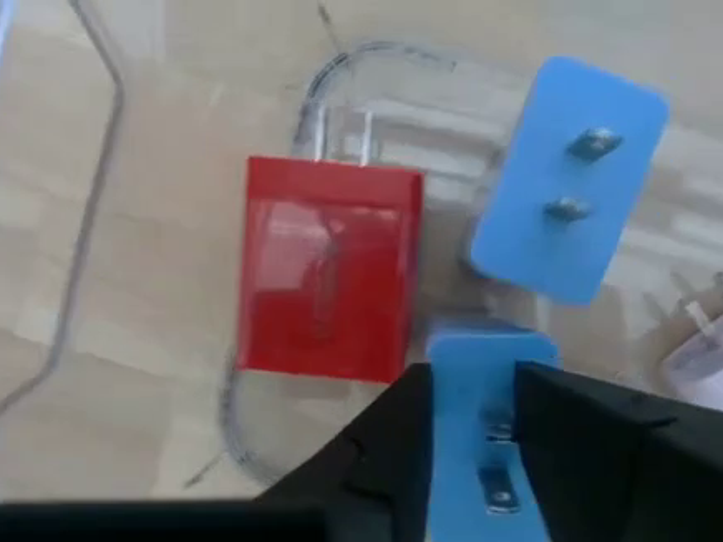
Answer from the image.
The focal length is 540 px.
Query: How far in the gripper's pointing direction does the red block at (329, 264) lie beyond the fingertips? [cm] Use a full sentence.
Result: Along where the gripper points, the separation between its tips and the red block at (329, 264) is 3.2 cm.
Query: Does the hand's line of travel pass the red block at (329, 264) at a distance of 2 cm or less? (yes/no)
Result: No.
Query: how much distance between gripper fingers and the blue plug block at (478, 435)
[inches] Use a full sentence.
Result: The blue plug block at (478, 435) sits 0.4 in from the gripper's fingertips.
